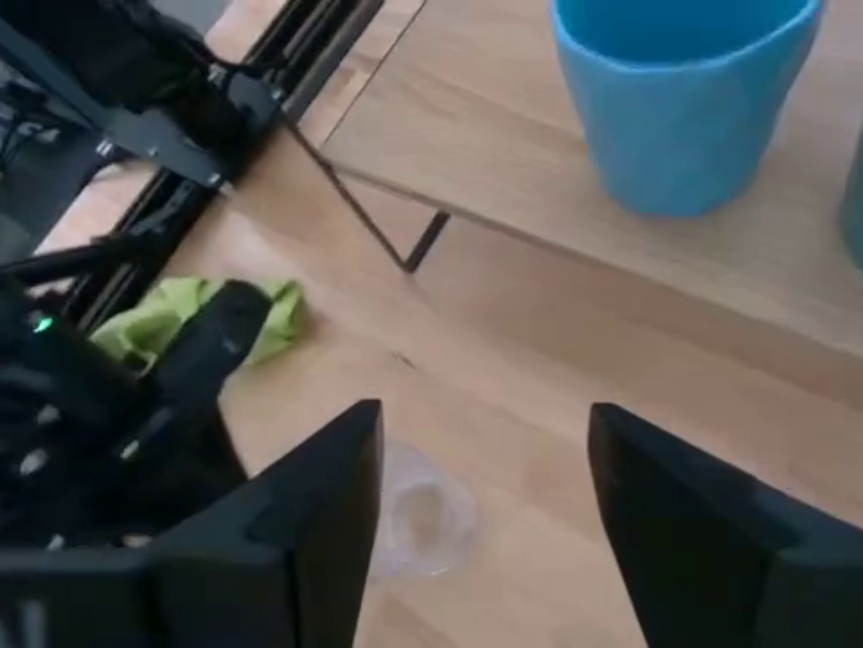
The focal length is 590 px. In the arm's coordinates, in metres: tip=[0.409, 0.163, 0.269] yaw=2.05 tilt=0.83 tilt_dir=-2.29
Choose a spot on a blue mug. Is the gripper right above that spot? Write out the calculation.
Blue mug: at (684, 94)
Going straight down, the gripper lands at: (632, 523)
Gap right in the image ≈ 0.048 m
Gap up in the image ≈ 0.115 m
Image right, in the arm's axes = (cos(yaw), sin(yaw)) = (cos(2.05), sin(2.05)) = (-0.461, 0.887)
Image up, in the arm's axes = (-sin(yaw), cos(yaw)) = (-0.887, -0.461)
Move = gap right × image right + gap up × image up = 0.048 × (-0.461, 0.887) + 0.115 × (-0.887, -0.461) = (-0.124, -0.010) m
New position = tip + move = (0.409, 0.163) + (-0.124, -0.010) = (0.285, 0.153) m
Distance to move = √((-0.124)² + (-0.010)²) = 0.124 m
Lined up (within 0.02 m)? 0.124 ≥ 0.02, so no
